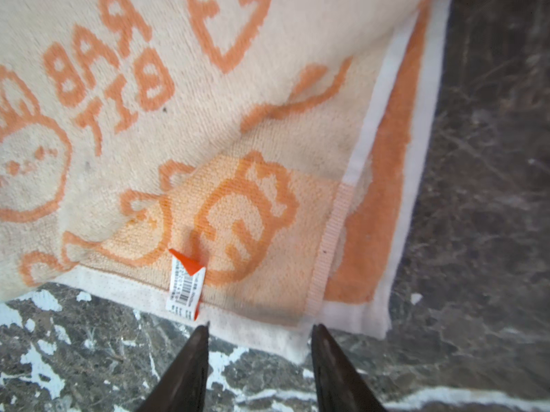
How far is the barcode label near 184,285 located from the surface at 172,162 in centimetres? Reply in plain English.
Taking depth into account, the barcode label near 184,285 and the surface at 172,162 are 5.8 cm apart.
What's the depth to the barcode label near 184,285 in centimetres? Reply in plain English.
The barcode label near 184,285 appears at a camera distance of 11.2 cm.
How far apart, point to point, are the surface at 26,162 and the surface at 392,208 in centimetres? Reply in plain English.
Taking depth into account, the surface at 26,162 and the surface at 392,208 are 16.4 cm apart.
